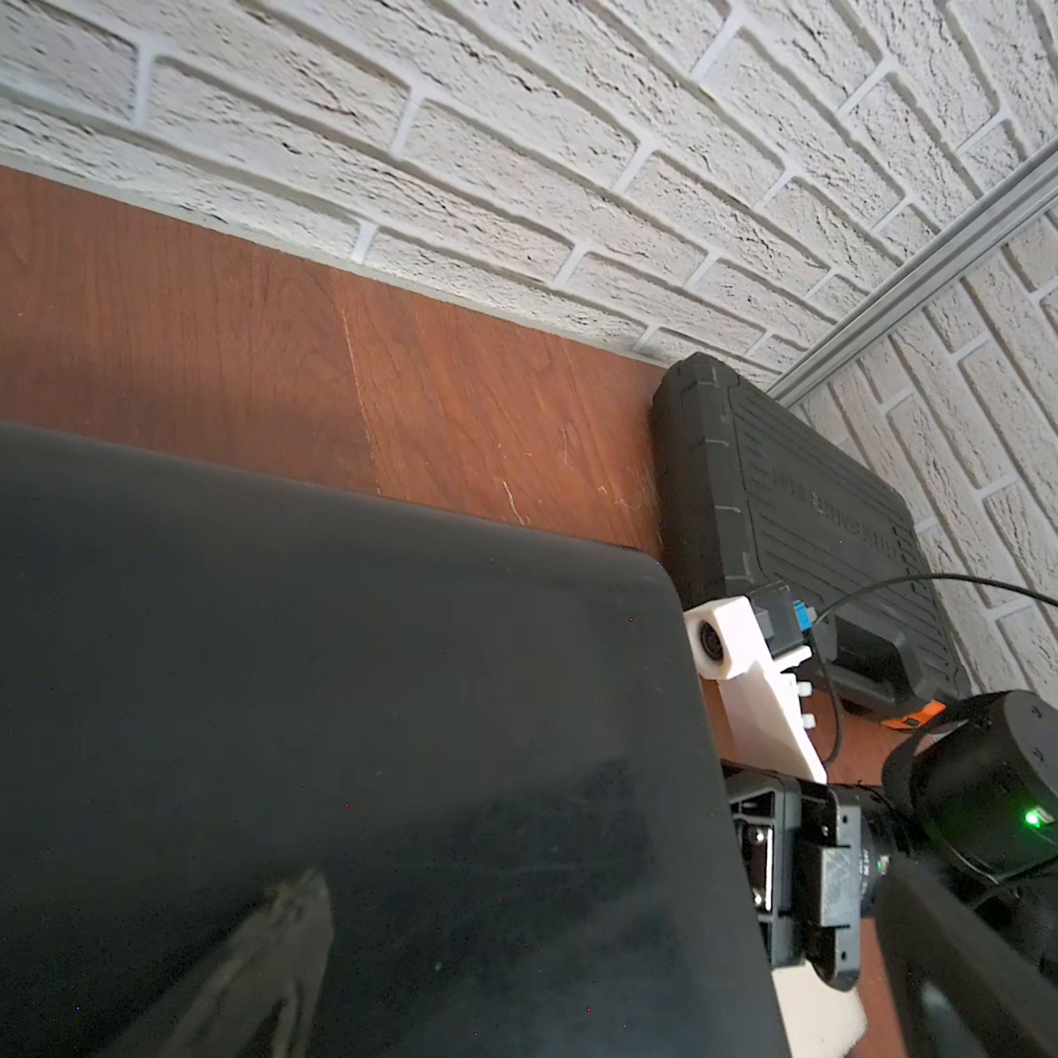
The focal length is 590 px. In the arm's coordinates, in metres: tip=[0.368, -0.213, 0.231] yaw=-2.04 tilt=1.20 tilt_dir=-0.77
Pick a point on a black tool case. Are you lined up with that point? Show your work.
Black tool case: pixel (778, 509)
Spot straight below the gripper: (511, 904)
Error right in the picture: about 0.285 m
Error up in the picture: about 0.301 m
Picture right, in the arm's axes = (cos(yaw), sin(yaw)) = (cos(-2.04), sin(-2.04)) = (-0.452, -0.892)
Picture up, in the arm's axes = (-sin(yaw), cos(yaw)) = (0.892, -0.452)
Move = error right * picture right + error up * picture up = 0.285 * (-0.452, -0.892) + 0.301 * (0.892, -0.452) = (0.140, -0.390) m
New position = tip + move = (0.368, -0.213) + (0.140, -0.390) = (0.508, -0.603) m
Length of the move = sqrt(0.140^2 + (-0.390)^2) = 0.414 m
Lined up (within 0.02 m)? 0.414 >= 0.02, so no
